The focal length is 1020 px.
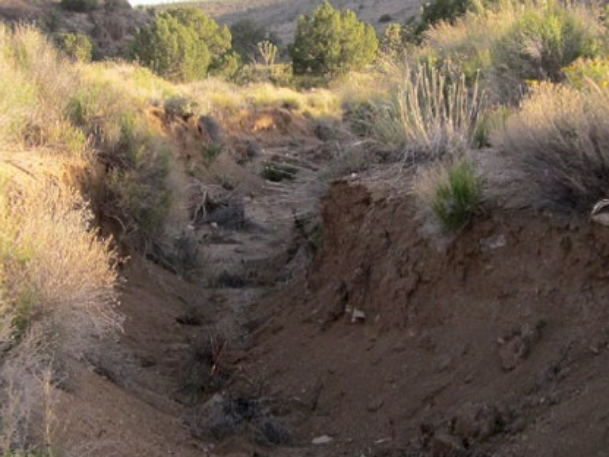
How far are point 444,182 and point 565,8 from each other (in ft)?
24.4

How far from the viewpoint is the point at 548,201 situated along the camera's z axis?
8.28m

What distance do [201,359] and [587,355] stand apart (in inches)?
168

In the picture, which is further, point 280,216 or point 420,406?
point 280,216

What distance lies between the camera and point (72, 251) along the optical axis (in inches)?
308

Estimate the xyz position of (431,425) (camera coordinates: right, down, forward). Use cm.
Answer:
(98, 152, 788)

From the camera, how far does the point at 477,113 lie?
11.4 metres

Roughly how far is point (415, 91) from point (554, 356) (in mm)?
4189

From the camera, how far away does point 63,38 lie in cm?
3560

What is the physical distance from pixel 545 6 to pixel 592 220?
853cm

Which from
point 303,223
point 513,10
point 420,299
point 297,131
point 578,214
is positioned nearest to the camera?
point 578,214

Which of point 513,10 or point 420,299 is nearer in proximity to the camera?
point 420,299

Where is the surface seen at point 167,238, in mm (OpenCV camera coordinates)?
(-1839, 124, 13931)

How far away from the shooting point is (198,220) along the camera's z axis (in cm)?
1730

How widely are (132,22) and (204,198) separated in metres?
33.8

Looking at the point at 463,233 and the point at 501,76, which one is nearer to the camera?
the point at 463,233

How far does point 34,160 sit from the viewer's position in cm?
1132

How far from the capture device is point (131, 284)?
12.1 meters

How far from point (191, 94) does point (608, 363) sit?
1861cm

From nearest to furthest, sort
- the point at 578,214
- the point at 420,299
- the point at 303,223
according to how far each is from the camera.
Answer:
the point at 578,214, the point at 420,299, the point at 303,223

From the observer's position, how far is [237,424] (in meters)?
8.49

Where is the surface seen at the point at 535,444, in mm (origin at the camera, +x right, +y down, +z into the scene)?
(1547, 1448, 6809)

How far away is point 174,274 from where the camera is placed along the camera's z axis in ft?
44.2
